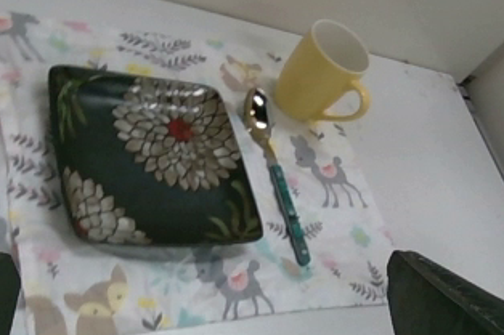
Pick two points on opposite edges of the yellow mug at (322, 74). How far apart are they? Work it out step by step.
Actual size ≈ 11.5 cm
Endpoints: (322, 20), (322, 119)
Size in the image = 119 − 20 = 99 px
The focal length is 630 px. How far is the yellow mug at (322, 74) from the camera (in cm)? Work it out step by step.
Depth = focal length × actual size ÷ size in the image = 630 × 11.5 ÷ 99 = 73.2 cm
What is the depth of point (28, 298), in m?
0.47
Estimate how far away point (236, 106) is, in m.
0.71
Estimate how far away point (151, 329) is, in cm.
51.6
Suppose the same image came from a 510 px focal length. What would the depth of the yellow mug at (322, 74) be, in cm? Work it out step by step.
Depth = focal length × actual size ÷ size in the image = 510 × 11.5 ÷ 99 = 59.2 cm
